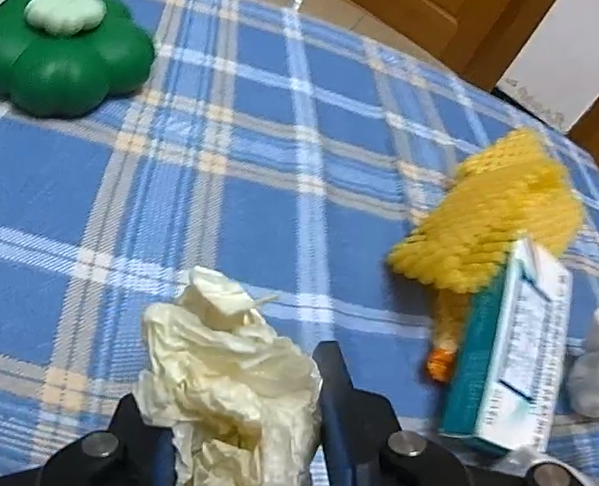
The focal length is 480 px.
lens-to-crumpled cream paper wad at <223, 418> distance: 0.085 m
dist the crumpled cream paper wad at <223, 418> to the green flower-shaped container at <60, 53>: 0.175 m
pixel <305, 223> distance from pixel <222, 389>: 0.135 m
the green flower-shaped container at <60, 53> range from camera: 0.181 m
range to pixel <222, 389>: 0.086 m
